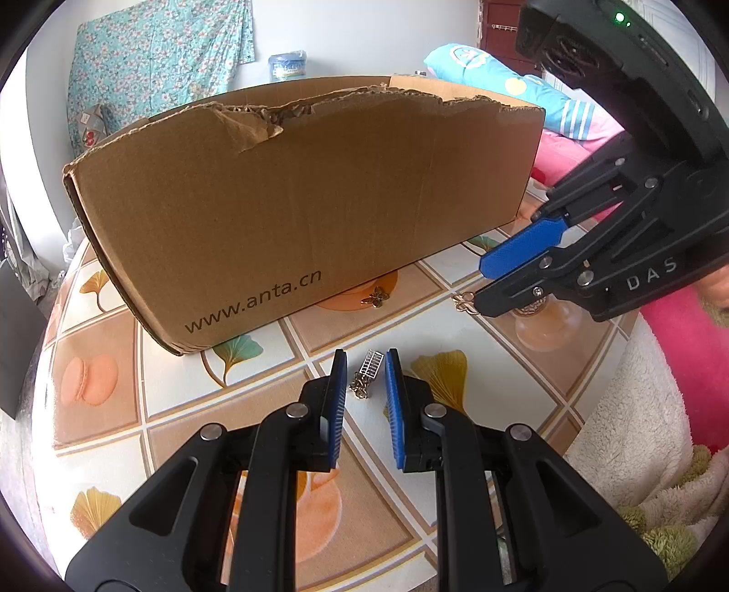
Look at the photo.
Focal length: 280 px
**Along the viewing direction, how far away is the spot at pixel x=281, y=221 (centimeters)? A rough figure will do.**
Roughly 11 cm.

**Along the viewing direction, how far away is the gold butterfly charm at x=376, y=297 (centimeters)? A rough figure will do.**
Roughly 17 cm.

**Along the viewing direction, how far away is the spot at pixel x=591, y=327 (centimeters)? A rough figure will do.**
Roughly 15 cm.

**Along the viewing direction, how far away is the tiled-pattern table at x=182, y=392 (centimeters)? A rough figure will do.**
Roughly 11 cm.

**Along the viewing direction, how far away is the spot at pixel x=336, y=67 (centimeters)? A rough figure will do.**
Roughly 161 cm.

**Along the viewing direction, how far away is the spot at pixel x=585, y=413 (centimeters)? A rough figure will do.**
Roughly 11 cm.

